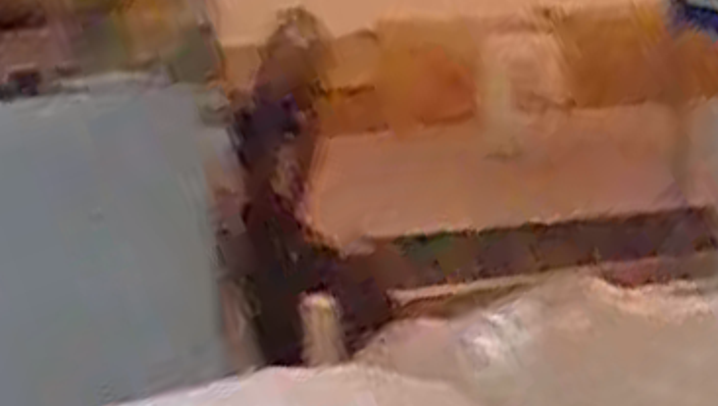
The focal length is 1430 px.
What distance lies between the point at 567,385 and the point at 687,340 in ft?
0.328

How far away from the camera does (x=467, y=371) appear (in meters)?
1.079

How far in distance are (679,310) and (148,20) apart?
0.589 meters

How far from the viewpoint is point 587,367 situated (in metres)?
1.020

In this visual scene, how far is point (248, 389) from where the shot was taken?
94.3cm

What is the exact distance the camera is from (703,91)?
1982mm

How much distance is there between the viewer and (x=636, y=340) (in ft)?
3.261

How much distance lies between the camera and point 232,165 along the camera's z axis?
1799 mm

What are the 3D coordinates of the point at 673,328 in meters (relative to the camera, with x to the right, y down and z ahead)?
(0.216, 0.086, 0.978)

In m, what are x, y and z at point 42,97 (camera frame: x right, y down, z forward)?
(-0.274, -0.092, 1.247)

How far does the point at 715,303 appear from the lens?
0.959m

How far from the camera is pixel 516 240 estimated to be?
8.847 feet

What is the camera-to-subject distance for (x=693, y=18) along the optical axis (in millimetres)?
1897

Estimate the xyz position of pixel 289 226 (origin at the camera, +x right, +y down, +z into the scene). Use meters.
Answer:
(-0.118, 0.040, 2.453)
